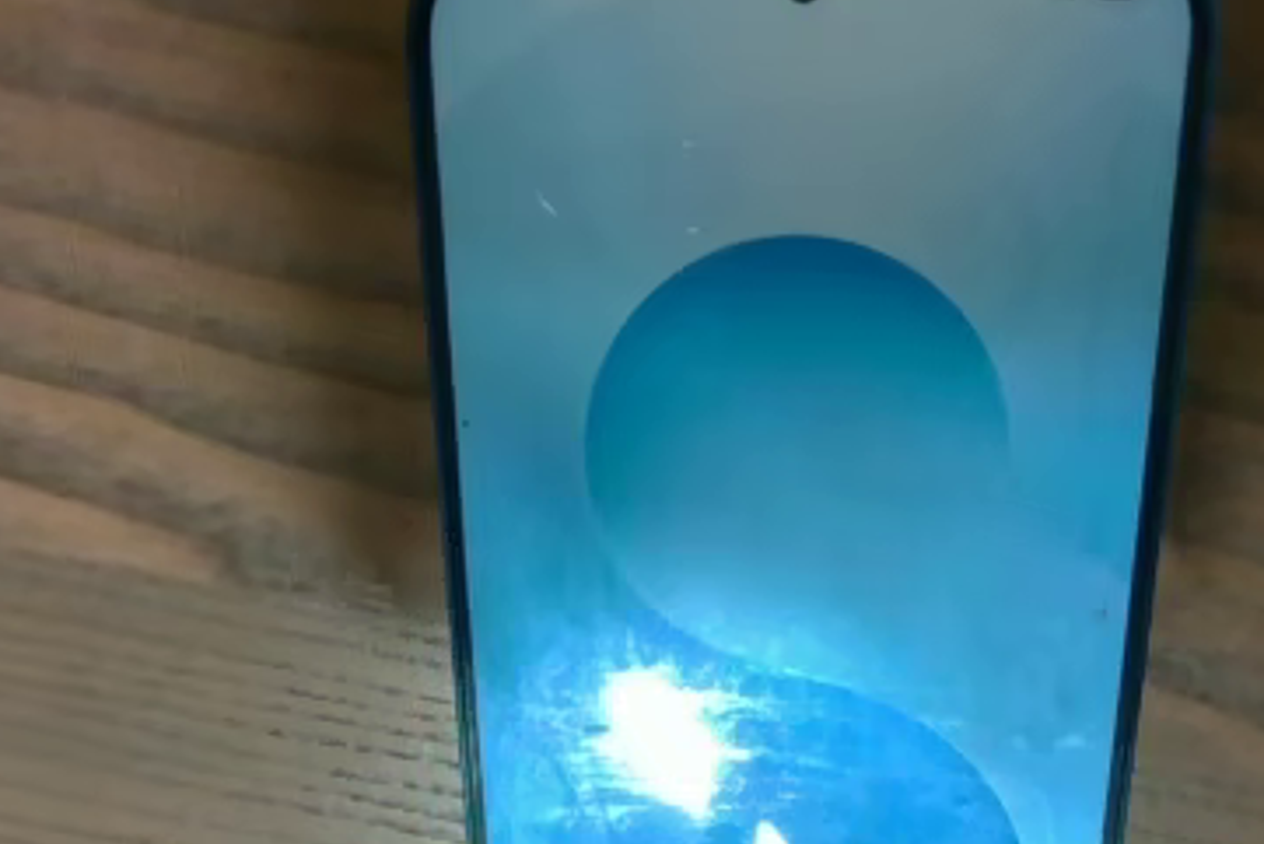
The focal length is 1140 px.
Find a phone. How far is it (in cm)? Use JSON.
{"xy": [814, 162], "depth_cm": 10.8}
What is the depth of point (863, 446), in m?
0.116
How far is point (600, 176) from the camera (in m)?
0.110
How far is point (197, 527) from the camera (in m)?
0.132
